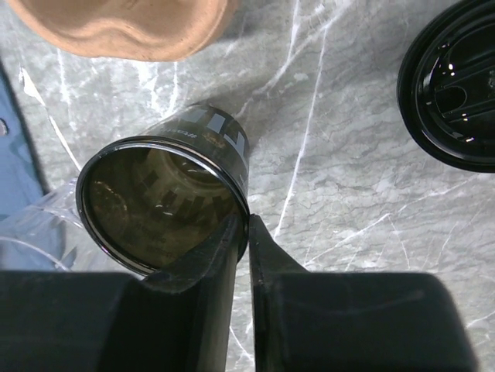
**Question:** if the hand moves 0.1 m straight ahead, does it still fall short of the cardboard carrier located at (124, 27)
Answer in JSON.
**Answer:** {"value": false}

**Question:** How far off is the black lid located at (456, 93) from the hand's fingertips? (Unit: metres) Answer in JSON.
**Answer:** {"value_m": 0.139}

**Question:** What is the distance that the fingertips are from the takeout coffee cup located at (166, 194)? (Unit: metres) Answer in JSON.
**Answer:** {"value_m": 0.078}

